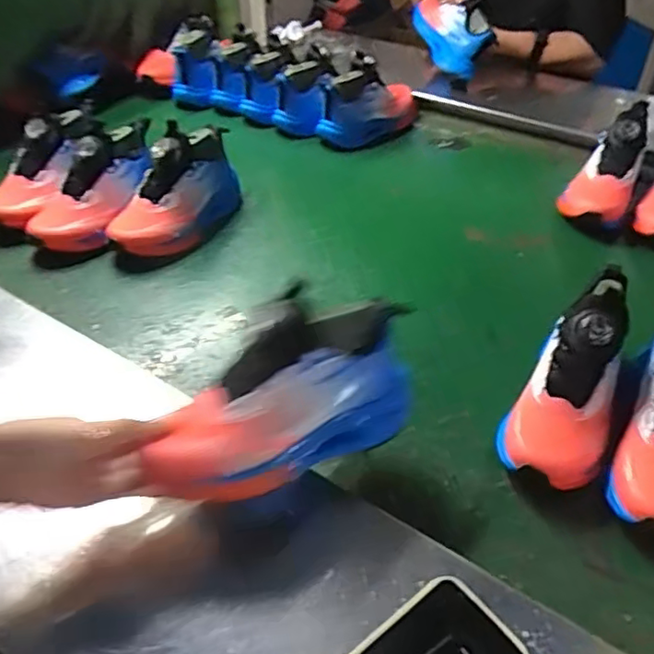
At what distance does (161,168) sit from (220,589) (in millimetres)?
531

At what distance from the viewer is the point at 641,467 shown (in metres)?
0.508

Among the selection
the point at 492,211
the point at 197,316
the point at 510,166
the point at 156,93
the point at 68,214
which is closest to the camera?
the point at 197,316

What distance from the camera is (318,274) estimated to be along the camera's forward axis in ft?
2.521

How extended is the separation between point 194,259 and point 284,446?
41.5 centimetres

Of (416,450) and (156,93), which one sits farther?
(156,93)

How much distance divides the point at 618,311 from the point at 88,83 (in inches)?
36.90

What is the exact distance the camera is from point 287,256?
2.601 feet

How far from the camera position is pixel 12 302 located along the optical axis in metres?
0.666

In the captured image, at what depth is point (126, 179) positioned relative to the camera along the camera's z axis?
823 millimetres

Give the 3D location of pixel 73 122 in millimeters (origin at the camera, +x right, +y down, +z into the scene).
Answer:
(-345, -278, 825)

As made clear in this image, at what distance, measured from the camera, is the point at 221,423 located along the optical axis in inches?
17.17

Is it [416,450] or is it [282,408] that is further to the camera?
[416,450]

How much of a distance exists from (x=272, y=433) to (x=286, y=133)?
2.415 feet

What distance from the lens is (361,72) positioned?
0.994m

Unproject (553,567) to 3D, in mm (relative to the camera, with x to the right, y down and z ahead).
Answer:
(180, 192, 484)

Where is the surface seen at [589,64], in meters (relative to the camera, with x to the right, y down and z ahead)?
(0.528, -0.527, 1.221)

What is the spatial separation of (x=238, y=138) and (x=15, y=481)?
78.6 centimetres

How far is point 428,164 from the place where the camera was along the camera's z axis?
3.445 ft

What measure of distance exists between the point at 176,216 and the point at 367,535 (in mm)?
495

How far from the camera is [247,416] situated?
43.8 cm

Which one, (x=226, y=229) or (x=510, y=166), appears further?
(x=510, y=166)

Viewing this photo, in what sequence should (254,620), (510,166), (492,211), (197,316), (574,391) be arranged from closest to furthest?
(254,620) < (574,391) < (197,316) < (492,211) < (510,166)
